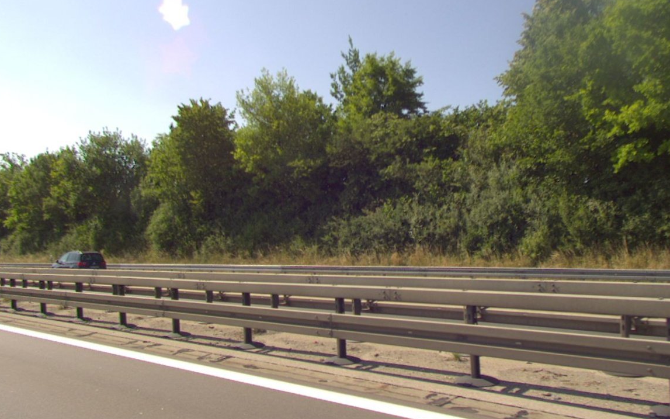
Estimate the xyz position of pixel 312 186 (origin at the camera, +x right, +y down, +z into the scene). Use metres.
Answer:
(-1.29, -1.29, 34.39)

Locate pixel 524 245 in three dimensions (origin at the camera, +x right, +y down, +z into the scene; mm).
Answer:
(7909, 1461, 24188)

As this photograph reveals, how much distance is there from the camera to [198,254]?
135 ft

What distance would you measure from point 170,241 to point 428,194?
21.6 metres

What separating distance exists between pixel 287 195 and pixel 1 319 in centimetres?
2451

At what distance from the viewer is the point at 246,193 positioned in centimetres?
3813

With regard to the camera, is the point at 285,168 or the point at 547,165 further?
the point at 285,168

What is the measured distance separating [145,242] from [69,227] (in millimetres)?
16818

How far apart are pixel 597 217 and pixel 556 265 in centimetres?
244

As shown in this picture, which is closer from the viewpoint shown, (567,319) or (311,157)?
(567,319)

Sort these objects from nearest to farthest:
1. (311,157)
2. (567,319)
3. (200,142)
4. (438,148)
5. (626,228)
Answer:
(567,319) → (626,228) → (438,148) → (311,157) → (200,142)

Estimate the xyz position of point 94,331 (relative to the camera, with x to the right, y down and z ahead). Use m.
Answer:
(-4.84, 2.39, 11.64)

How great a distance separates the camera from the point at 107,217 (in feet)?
175

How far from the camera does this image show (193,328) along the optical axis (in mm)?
11160

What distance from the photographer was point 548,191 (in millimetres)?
25268

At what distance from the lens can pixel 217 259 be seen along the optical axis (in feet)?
127

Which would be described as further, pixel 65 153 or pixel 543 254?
pixel 65 153

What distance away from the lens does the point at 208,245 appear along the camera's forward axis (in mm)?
39979

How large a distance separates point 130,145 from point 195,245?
17.7 meters

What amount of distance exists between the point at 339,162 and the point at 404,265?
326 inches

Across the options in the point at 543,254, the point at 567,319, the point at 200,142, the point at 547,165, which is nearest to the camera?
the point at 567,319

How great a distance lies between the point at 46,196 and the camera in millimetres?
62103

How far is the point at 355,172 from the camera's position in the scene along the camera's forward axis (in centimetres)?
3347
